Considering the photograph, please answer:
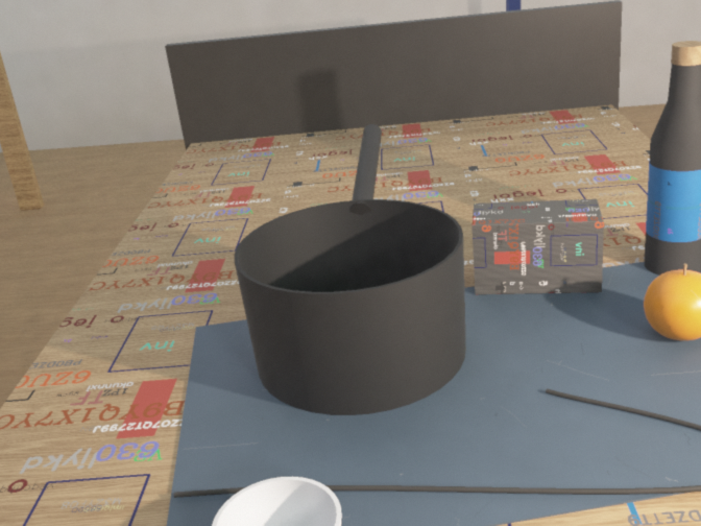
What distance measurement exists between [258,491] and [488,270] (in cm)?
36.5

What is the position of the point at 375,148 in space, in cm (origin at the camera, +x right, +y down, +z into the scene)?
(2.7, -12.5, 88.1)

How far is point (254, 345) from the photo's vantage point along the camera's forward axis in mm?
706

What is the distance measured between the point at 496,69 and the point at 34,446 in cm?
102.7

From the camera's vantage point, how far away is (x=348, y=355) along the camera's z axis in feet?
2.089

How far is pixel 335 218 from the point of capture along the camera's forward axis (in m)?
0.795

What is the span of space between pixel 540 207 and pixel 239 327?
0.333m

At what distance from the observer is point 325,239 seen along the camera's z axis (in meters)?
0.801

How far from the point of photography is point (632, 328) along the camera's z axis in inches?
29.01

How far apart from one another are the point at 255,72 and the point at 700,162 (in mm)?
869

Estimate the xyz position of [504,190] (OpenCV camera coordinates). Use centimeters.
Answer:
(21.2, -10.0, 110.0)

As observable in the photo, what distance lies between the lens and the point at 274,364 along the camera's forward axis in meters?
0.675

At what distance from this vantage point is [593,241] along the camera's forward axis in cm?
78.2

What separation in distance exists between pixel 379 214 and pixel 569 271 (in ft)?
0.656

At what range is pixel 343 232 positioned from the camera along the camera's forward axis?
80.2 centimetres

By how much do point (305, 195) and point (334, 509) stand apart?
2.267ft

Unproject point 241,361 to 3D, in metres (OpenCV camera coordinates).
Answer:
(-0.103, 0.093, 0.760)

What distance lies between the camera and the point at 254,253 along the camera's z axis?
745 millimetres
